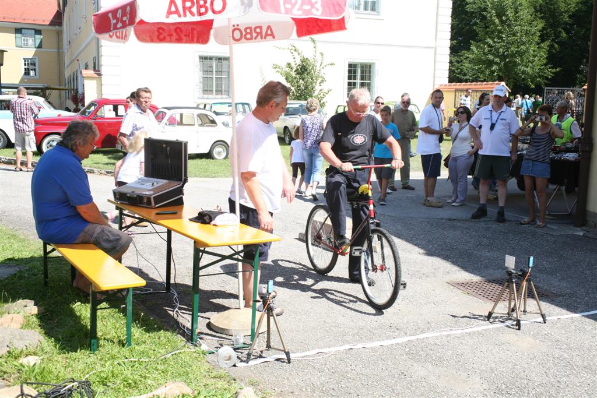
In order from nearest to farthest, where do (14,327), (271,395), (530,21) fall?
(271,395) < (14,327) < (530,21)

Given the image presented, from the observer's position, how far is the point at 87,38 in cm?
3042

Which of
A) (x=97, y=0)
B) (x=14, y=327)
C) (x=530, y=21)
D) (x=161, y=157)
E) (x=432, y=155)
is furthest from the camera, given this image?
(x=530, y=21)

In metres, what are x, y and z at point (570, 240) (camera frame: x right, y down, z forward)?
(3.80, 0.58, 8.72)

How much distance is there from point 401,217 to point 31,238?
5590 millimetres

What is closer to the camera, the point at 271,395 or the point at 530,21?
the point at 271,395

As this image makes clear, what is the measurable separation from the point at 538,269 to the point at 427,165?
4.15m

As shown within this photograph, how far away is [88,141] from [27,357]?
6.29 feet

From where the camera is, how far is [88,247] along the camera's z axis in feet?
17.4

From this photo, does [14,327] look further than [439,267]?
No

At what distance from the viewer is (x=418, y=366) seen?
14.9 feet

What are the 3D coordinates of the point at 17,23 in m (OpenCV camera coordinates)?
(-25.63, -16.04, 56.88)

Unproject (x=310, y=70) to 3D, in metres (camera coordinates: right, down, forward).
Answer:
(0.51, -5.46, 26.58)

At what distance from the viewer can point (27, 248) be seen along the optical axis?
7.50 m

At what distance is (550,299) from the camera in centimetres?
621

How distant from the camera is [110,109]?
62.8ft

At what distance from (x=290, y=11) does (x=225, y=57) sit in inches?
846

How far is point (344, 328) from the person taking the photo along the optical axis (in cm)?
530

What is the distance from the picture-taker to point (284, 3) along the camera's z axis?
16.1 feet

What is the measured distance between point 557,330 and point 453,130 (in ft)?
21.8

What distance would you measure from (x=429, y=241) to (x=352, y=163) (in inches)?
110

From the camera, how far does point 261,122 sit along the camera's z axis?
16.8 ft

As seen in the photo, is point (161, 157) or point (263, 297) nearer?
point (263, 297)
